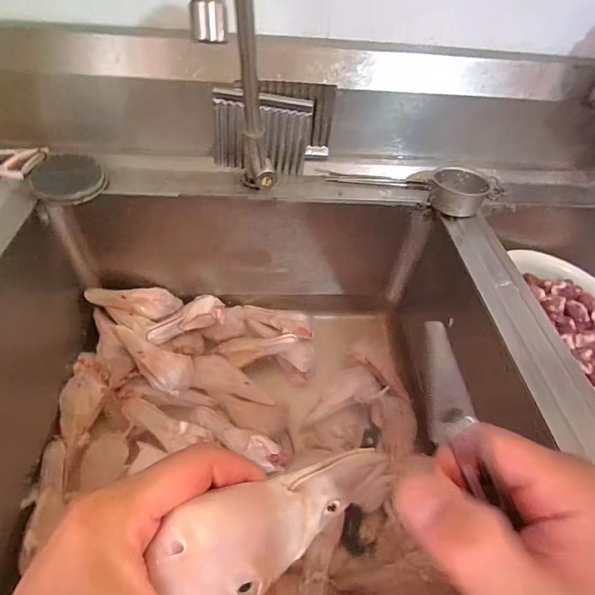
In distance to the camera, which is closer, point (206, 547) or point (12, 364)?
point (206, 547)

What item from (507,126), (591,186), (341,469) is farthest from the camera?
(591,186)

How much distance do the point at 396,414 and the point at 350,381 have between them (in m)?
0.082

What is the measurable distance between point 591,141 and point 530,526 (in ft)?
2.041

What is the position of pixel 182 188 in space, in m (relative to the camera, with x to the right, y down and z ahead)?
(-0.151, -0.142, 0.490)

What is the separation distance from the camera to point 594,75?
470 mm

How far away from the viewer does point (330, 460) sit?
187 mm

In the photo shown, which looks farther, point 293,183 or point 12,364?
point 293,183

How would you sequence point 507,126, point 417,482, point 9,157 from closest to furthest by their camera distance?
point 417,482 → point 9,157 → point 507,126

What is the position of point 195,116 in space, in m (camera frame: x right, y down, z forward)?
(-0.145, -0.256, 0.536)

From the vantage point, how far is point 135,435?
0.474 m

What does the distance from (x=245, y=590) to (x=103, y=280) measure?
0.519 meters

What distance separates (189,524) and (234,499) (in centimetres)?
2.1

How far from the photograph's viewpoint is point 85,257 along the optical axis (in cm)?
52.7

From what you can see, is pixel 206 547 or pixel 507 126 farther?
pixel 507 126

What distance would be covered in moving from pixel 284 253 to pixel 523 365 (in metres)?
0.357

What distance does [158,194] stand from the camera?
48.7cm

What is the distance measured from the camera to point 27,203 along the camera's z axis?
17.17 inches

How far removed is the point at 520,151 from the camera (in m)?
0.549

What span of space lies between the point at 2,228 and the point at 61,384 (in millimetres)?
208

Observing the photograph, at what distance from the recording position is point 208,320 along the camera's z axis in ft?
1.908

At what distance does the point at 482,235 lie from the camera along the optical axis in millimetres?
470

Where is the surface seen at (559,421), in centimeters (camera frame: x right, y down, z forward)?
(21.4, 10.1, 29.7)
